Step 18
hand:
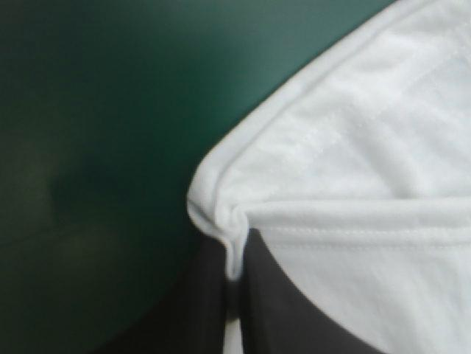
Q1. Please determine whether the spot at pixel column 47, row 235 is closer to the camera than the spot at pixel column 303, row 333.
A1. No.

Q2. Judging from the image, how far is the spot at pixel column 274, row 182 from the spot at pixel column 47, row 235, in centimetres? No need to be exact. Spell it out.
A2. Eight centimetres.

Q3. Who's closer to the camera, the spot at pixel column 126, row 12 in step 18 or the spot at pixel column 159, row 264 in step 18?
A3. The spot at pixel column 126, row 12 in step 18.

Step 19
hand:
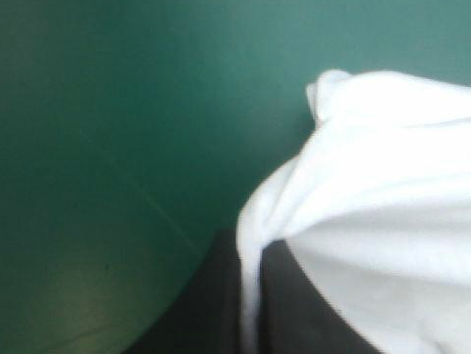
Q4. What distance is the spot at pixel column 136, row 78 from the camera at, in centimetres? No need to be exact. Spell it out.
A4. Twenty-three centimetres.

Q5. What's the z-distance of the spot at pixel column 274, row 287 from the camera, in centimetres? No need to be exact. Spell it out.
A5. Nine centimetres.

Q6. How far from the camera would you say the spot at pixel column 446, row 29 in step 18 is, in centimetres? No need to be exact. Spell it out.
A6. Eleven centimetres.

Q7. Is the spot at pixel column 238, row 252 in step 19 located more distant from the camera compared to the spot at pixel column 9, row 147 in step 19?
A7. No.

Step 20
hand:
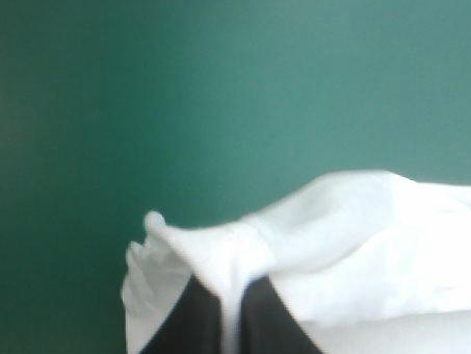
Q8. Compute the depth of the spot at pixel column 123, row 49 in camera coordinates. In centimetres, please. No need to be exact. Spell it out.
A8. Thirty-two centimetres.

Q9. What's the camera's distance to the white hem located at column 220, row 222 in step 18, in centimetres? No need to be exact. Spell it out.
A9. Eleven centimetres.

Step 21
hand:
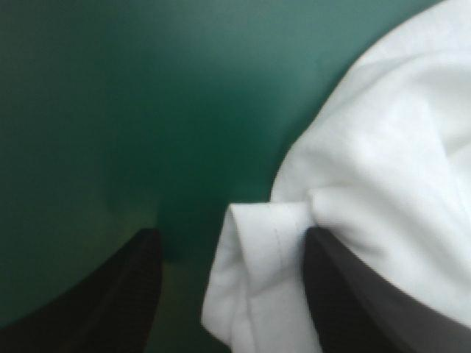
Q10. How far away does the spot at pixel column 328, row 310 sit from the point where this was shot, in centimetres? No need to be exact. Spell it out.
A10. Ten centimetres.

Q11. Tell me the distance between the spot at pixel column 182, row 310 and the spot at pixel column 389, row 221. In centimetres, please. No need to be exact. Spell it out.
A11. Eight centimetres.

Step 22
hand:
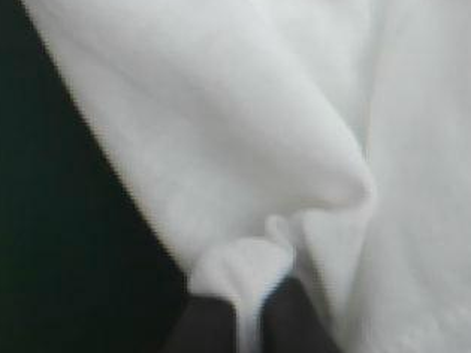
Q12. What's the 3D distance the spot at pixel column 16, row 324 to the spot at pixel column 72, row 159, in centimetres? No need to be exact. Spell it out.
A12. Three centimetres.

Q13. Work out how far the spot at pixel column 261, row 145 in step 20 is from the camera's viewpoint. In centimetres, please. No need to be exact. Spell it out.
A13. Thirty centimetres.

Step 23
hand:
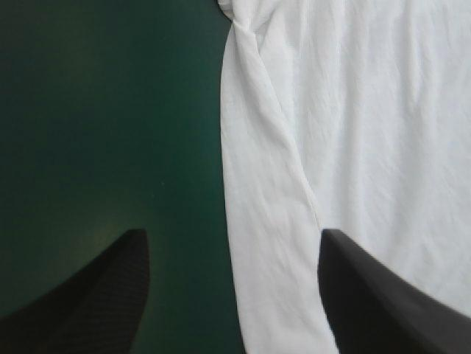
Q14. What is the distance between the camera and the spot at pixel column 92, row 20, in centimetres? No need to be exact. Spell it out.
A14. Thirty-five centimetres.

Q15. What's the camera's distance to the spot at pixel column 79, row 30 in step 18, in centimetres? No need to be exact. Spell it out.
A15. Ten centimetres.

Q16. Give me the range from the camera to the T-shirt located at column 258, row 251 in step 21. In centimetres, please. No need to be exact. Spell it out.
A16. Twelve centimetres.

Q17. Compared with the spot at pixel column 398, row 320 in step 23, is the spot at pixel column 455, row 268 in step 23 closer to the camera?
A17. No.

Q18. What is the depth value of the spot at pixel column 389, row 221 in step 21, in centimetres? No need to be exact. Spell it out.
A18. Eleven centimetres.

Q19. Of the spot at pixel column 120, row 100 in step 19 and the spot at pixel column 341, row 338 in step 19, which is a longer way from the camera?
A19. The spot at pixel column 120, row 100 in step 19.

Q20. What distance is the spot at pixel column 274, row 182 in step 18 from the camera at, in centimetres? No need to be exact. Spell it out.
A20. Twelve centimetres.

